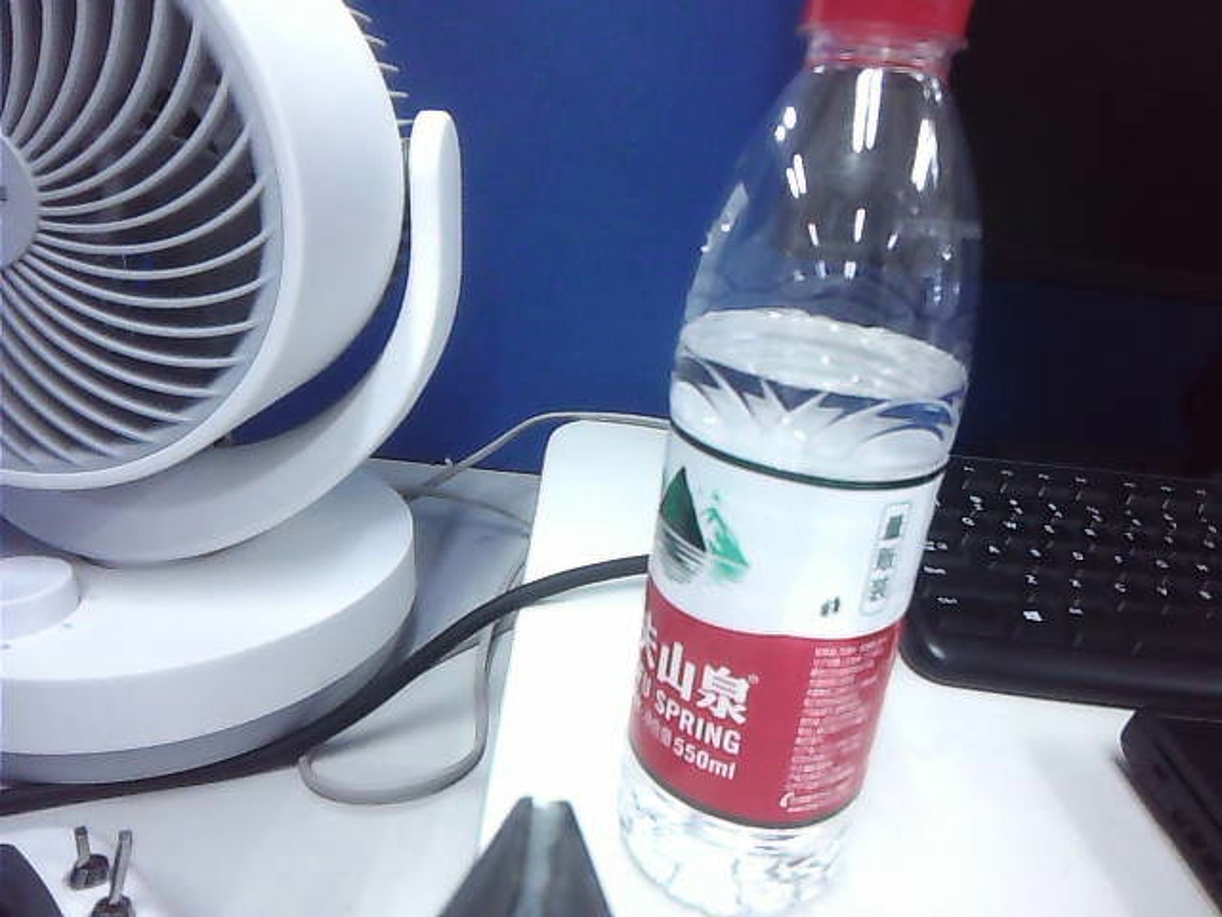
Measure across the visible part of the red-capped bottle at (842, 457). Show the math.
Physical size ≈ 5.6 cm
Opposite edges: (672, 433), (940, 471)
Size in pixels = √((940 − 672)² + (471 − 433)²) = 271 px
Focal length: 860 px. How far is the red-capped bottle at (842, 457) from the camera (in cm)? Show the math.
Depth = focal length × physical size / size in pixels = 860 × 5.6 / 271 = 17.8 cm
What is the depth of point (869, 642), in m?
0.189
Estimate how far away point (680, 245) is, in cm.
49.1
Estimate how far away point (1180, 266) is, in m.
0.380
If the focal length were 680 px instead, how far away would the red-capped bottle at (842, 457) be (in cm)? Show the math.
Depth = focal length × physical size / size in pixels = 680 × 5.6 / 271 = 14.1 cm
